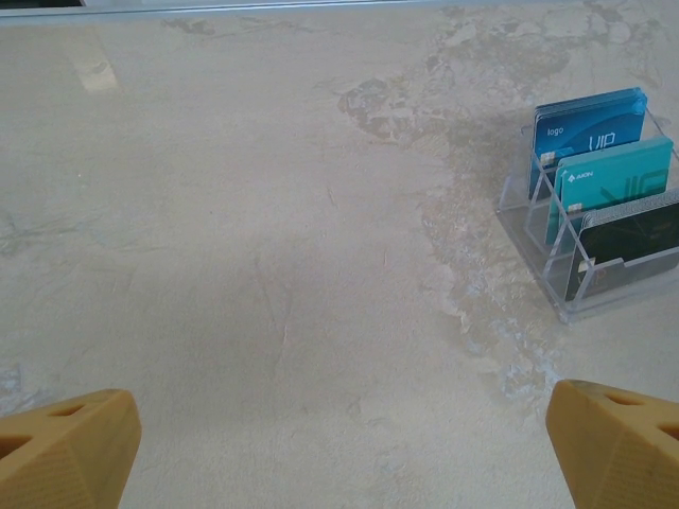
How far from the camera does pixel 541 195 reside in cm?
26.7

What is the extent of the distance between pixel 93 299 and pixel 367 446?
0.629 ft

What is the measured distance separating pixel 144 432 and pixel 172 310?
72 mm

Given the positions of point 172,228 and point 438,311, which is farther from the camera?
point 172,228

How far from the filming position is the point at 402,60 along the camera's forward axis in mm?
399

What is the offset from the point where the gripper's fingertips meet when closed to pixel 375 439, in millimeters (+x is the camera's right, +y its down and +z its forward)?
(21, 70, 136)

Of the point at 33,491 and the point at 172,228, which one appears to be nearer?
the point at 33,491

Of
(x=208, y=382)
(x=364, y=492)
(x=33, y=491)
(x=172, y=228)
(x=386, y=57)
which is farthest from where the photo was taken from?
(x=386, y=57)

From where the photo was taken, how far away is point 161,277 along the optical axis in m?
0.272

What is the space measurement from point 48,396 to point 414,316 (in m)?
0.220

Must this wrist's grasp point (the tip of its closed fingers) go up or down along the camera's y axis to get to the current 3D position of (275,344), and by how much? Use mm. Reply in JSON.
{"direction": "down", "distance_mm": 22}

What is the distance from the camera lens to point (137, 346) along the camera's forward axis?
24.8 centimetres

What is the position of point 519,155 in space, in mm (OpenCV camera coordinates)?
(122, -64, 272)

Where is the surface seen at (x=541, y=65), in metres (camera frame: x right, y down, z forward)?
(0.206, -0.186, 0.409)

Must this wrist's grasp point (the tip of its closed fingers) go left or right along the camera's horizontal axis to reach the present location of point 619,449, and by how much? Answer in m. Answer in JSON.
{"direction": "right", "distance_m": 0.048}

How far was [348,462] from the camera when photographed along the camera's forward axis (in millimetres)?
223

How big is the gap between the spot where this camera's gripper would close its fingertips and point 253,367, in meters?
0.164

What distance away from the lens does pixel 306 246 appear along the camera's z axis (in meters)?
0.290

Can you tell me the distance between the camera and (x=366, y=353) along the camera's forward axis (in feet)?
0.833

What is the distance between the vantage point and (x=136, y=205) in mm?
299

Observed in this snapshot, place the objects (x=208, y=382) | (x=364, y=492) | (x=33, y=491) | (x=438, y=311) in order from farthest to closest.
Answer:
(x=438, y=311) → (x=208, y=382) → (x=364, y=492) → (x=33, y=491)

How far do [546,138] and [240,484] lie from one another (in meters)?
0.273

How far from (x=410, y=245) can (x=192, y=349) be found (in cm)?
16.0

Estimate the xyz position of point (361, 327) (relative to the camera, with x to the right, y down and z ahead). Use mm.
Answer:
(16, 48, 262)

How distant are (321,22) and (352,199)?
228 mm

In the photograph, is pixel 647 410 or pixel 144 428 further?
pixel 144 428

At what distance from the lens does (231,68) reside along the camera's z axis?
0.381m
